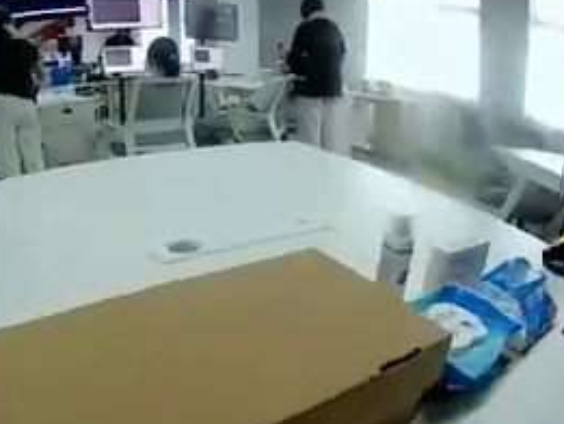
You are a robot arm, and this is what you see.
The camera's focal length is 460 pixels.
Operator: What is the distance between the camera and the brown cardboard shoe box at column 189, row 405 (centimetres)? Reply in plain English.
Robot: It's 21 cm away.
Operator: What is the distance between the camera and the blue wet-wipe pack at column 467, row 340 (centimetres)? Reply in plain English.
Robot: It's 39 cm away.
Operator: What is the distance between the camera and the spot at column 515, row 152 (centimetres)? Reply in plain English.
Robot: It's 218 cm away.
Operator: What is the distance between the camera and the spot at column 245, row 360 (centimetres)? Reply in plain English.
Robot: It's 25 cm away.
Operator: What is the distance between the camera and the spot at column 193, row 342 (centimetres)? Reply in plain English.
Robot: It's 26 cm away.
